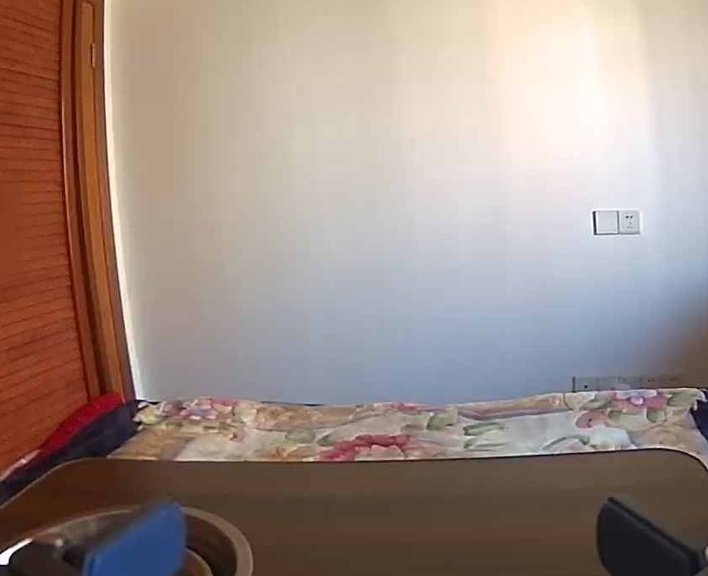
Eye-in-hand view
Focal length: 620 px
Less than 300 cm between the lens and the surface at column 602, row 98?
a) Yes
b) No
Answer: a) Yes
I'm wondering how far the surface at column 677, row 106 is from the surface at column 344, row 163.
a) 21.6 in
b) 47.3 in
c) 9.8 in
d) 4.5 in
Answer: b) 47.3 in
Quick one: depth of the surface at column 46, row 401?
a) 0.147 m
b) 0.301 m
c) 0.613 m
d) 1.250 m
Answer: d) 1.250 m
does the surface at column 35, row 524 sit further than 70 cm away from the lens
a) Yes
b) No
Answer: b) No
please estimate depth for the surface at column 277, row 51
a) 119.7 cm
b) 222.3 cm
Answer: b) 222.3 cm
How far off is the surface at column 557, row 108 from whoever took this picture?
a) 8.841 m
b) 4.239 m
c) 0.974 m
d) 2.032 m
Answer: d) 2.032 m
